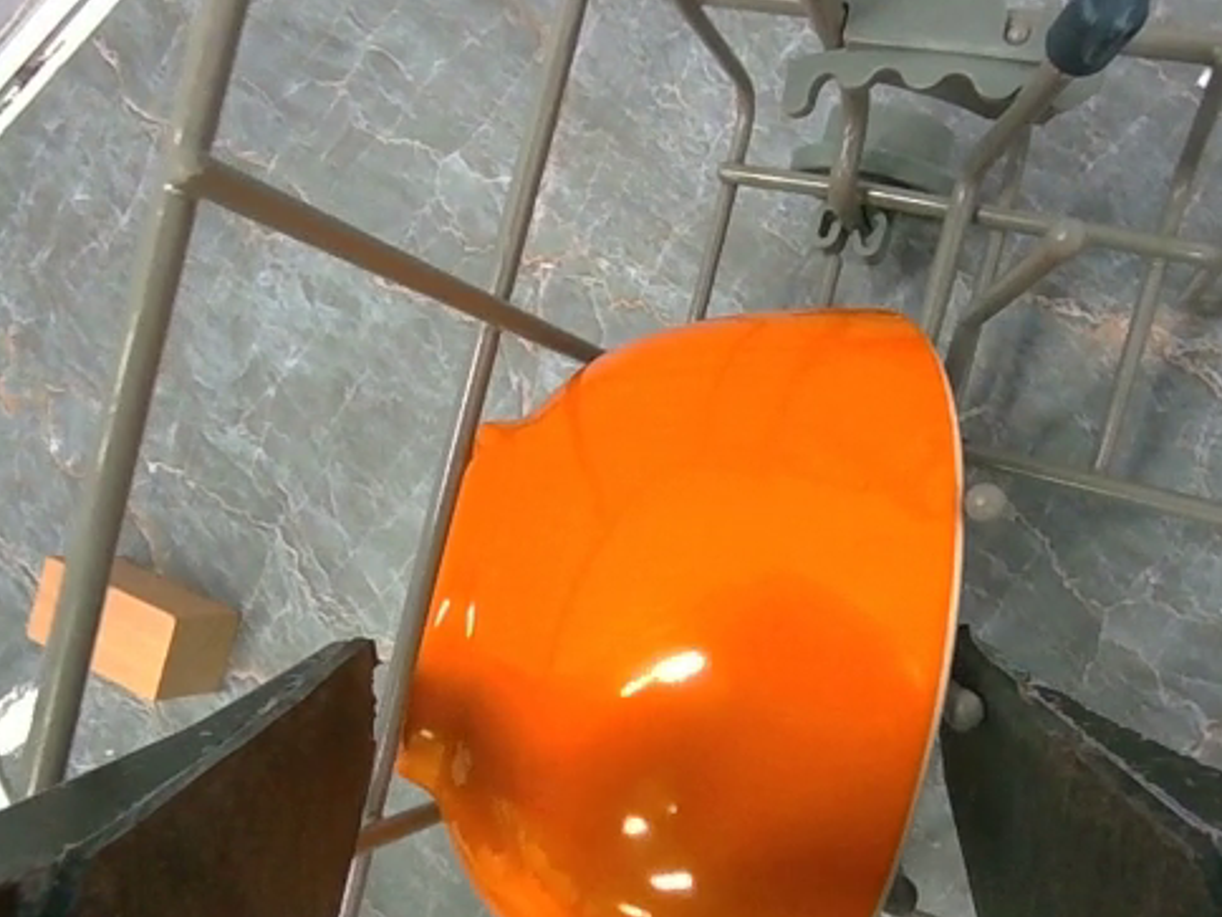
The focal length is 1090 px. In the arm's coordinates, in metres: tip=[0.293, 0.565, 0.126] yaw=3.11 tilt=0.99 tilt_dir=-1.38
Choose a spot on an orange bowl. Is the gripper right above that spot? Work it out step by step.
Orange bowl: pixel (682, 675)
Going straight down, the gripper lands at: (654, 661)
Offset right in the image: about 0.010 m
Offset up in the image: about -0.001 m
Image right, in the arm's axes = (cos(yaw), sin(yaw)) = (cos(3.11), sin(3.11)) = (-1.000, 0.032)
Image up, in the arm's axes = (-sin(yaw), cos(yaw)) = (-0.032, -1.000)
Move = offset right * image right + offset up * image up = 0.010 * (-1.000, 0.032) + (-0.001) * (-0.032, -1.000) = (-0.010, 0.001) m
New position = tip + move = (0.293, 0.565) + (-0.010, 0.001) = (0.283, 0.566) m
Distance to move = sqrt((-0.010)^2 + 0.001^2) = 0.010 m
Lined up (within 0.02 m)? 0.010 < 0.02, so yes
